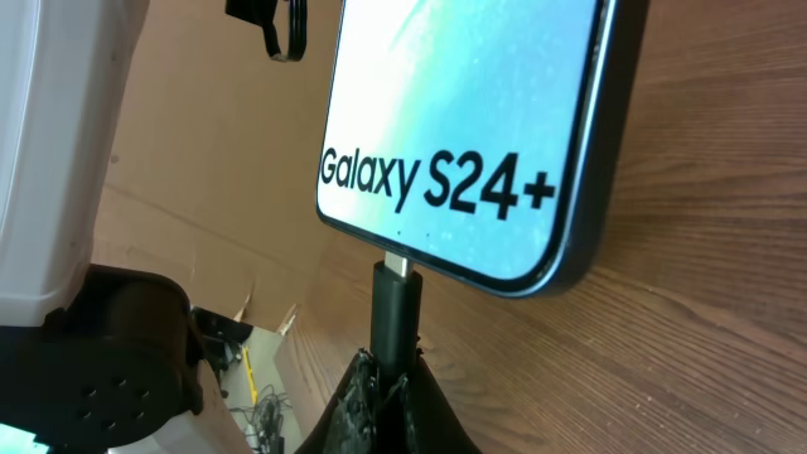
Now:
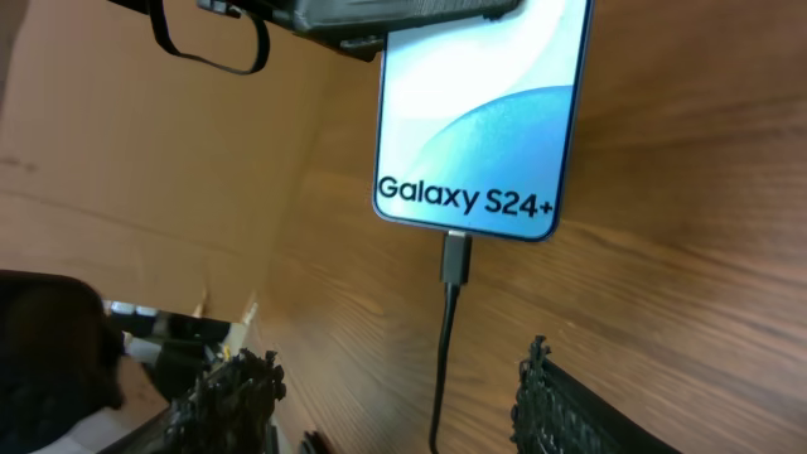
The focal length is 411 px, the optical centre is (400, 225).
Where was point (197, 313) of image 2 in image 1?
[238, 317]
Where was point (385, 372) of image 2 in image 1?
hidden
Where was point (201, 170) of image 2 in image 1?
[263, 179]
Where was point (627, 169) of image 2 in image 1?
[727, 243]
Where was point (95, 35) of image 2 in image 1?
[190, 44]
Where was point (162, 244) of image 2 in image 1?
[216, 245]
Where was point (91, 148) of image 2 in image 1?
[168, 146]
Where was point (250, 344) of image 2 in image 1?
[283, 356]
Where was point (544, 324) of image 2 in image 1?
[617, 393]
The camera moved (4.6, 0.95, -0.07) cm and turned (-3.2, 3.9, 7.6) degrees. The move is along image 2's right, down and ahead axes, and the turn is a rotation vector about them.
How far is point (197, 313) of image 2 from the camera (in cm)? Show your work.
In image 1: (238, 317)
Lens distortion: small
Without the rotation = (238, 317) rotated by (3.2, -3.9, -7.6) degrees = (220, 318)
Parallax in x = 220 − 197 = 23 px
Pixels from centre = 220 − 400 = -180 px
Depth = (focal length × move right − pixels from centre × move ahead) / parallax = (411 × 4.6 − (-180) × (-0.07)) / 23 = (1890.6 − 12.6) / 23 = 1878 / 23 = 81.7 cm
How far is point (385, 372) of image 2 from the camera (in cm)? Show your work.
In image 1: hidden, so can't triangulate
Depth by eye ≈ 49.9 cm
